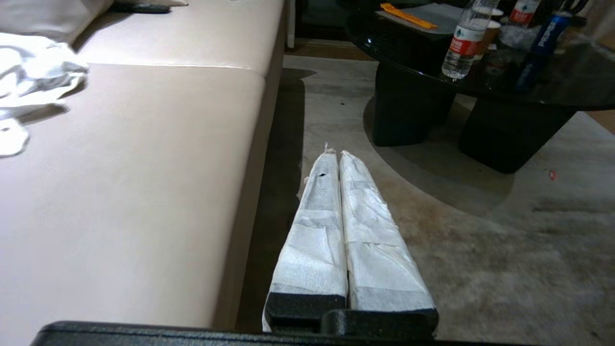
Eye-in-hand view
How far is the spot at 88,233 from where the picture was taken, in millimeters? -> Roughly 365 millimeters.
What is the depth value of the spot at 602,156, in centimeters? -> Roughly 132.9 centimeters.
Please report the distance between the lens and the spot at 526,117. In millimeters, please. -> Roughly 1031 millimeters.
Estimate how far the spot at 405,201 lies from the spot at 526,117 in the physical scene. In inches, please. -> Roughly 19.4 inches.
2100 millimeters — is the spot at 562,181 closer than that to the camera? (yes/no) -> Yes.
